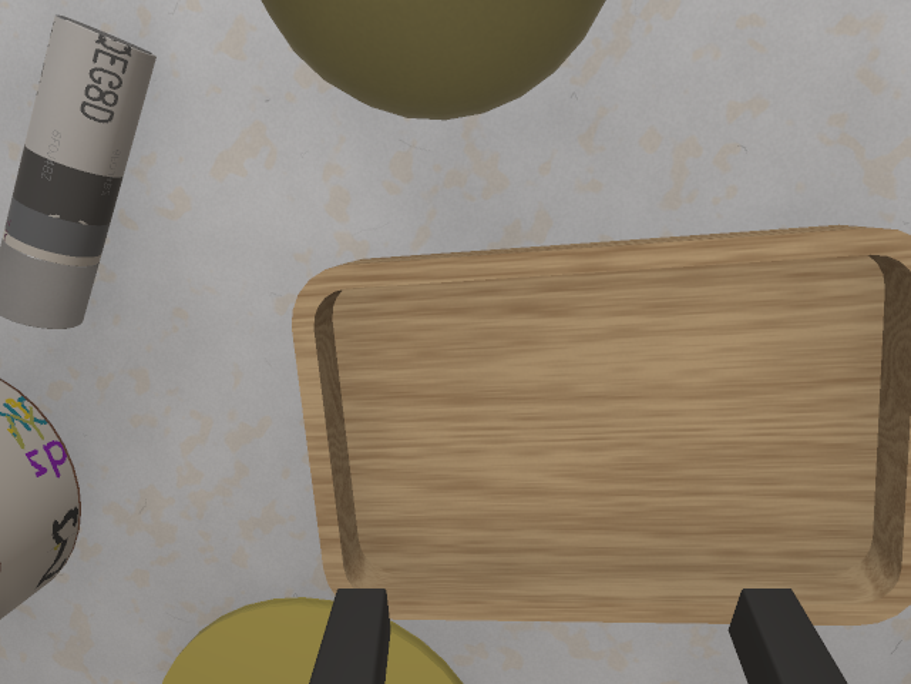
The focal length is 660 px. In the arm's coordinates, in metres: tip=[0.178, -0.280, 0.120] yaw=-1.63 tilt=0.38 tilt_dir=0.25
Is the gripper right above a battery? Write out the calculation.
Battery: at (70, 173)
Going straight down, the gripper lands at: (557, 490)
Gap right in the image ≈ -0.111 m
Gap up in the image ≈ 0.079 m
Image right, in the arm's axes = (cos(yaw), sin(yaw)) = (cos(-1.63), sin(-1.63)) = (-0.059, -0.998)
Image up, in the arm's axes = (-sin(yaw), cos(yaw)) = (0.998, -0.059)
Move = gap right × image right + gap up × image up = -0.111 × (-0.059, -0.998) + 0.079 × (0.998, -0.059) = (0.085, 0.106) m
Goal = tip + move = (0.178, -0.280) + (0.085, 0.106) = (0.263, -0.174) m
Distance to move = √(0.085² + 0.106²) = 0.136 m
Lined up (within 0.02 m)? 0.136 ≥ 0.02, so no
